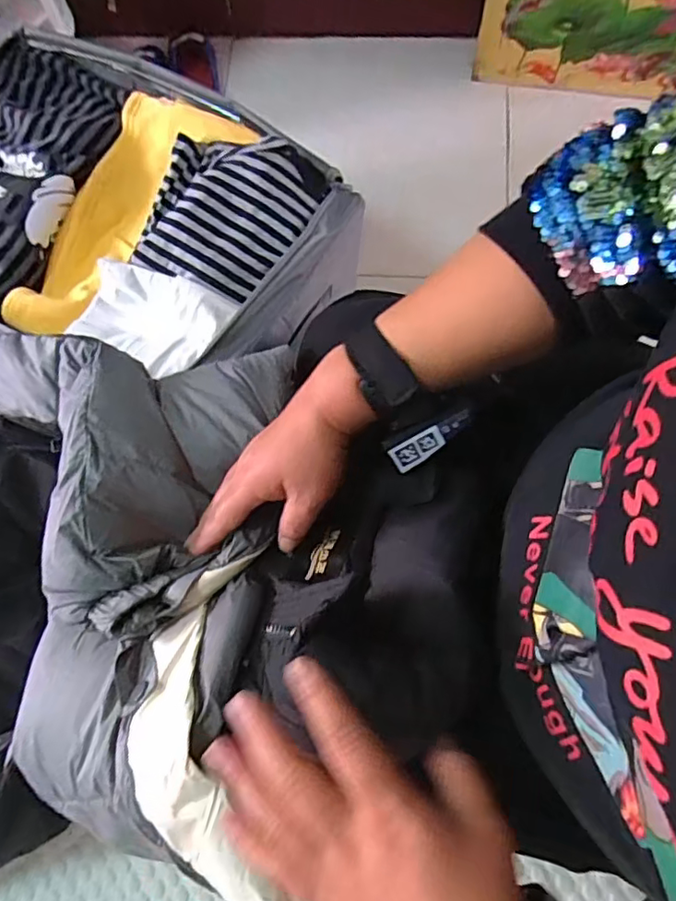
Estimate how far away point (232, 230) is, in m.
0.683
